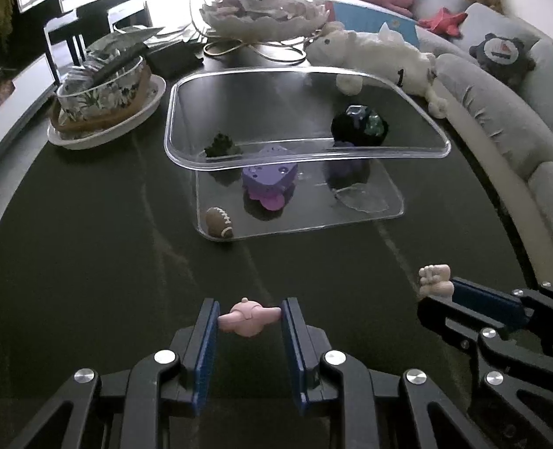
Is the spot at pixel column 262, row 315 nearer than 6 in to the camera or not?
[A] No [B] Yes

B

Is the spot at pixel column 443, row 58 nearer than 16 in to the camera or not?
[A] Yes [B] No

B

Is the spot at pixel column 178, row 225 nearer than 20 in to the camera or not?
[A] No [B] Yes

B

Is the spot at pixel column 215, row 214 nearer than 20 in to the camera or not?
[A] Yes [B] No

A

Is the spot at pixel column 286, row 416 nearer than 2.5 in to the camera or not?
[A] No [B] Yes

A

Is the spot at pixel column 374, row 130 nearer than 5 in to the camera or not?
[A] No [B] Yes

A

